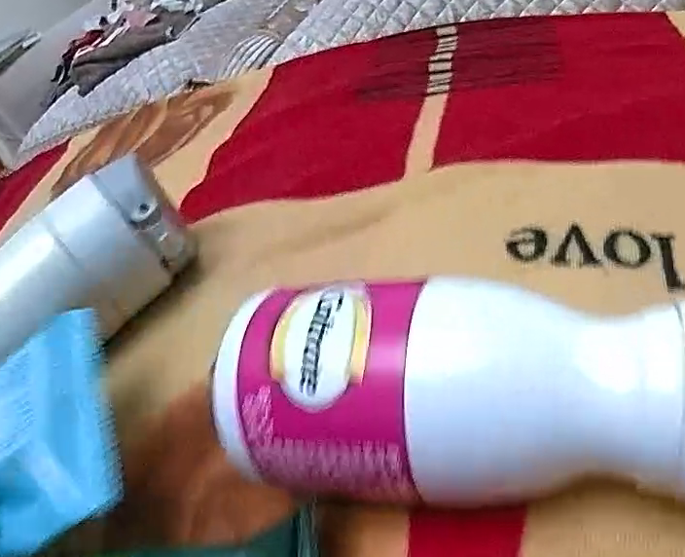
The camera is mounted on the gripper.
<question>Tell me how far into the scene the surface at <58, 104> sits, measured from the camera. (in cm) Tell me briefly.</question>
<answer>The surface at <58, 104> is at a depth of 139.2 cm.</answer>
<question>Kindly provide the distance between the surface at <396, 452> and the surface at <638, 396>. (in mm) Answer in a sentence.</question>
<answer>The vector from the surface at <396, 452> to the surface at <638, 396> has a length of 47 mm.</answer>
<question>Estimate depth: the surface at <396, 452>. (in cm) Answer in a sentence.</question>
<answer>The surface at <396, 452> lies at roughly 11.0 cm from the camera.</answer>
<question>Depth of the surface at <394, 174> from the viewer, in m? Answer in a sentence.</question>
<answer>From the viewpoint of this photo, the surface at <394, 174> is 0.250 m away.</answer>
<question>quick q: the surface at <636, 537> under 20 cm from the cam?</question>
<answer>Yes.</answer>
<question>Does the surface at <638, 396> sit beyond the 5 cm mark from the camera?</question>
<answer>Yes.</answer>
